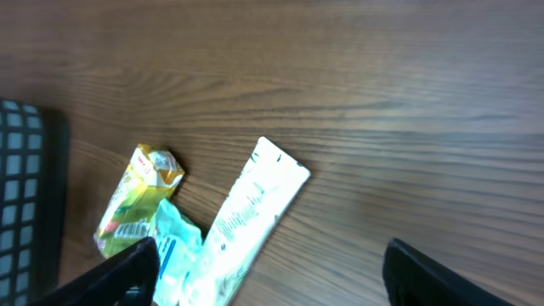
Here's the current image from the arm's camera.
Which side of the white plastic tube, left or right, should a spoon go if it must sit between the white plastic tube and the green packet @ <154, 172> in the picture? left
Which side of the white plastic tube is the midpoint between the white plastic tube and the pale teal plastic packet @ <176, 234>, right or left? left
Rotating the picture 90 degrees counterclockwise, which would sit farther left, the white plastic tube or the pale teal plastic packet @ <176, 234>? the white plastic tube
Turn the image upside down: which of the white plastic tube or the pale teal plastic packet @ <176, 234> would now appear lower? the white plastic tube
